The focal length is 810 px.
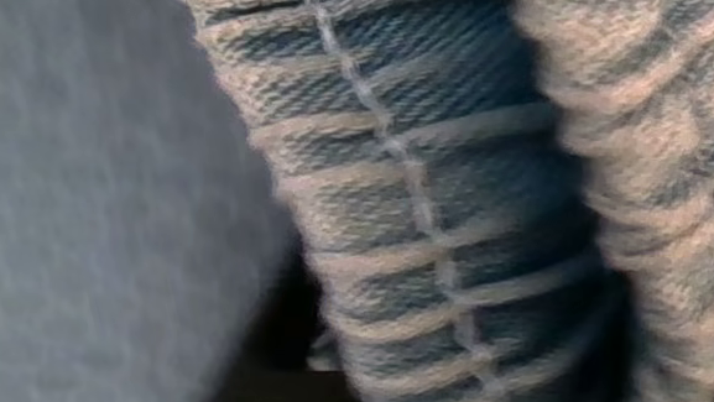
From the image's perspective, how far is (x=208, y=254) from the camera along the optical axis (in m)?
0.145

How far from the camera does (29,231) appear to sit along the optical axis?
0.455ft

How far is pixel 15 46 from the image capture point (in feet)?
0.423

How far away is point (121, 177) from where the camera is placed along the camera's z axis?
5.44 inches

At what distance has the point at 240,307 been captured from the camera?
0.489 ft

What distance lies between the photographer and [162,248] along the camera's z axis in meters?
0.143

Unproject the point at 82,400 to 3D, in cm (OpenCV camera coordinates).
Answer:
(-4.7, 3.4, 15.0)

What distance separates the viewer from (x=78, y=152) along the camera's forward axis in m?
0.136

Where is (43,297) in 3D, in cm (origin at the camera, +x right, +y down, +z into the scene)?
(-5.1, 1.6, 14.3)

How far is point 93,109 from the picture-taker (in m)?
0.134

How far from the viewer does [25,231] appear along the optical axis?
138mm

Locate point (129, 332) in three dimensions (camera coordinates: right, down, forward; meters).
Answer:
(-0.039, 0.022, 0.147)
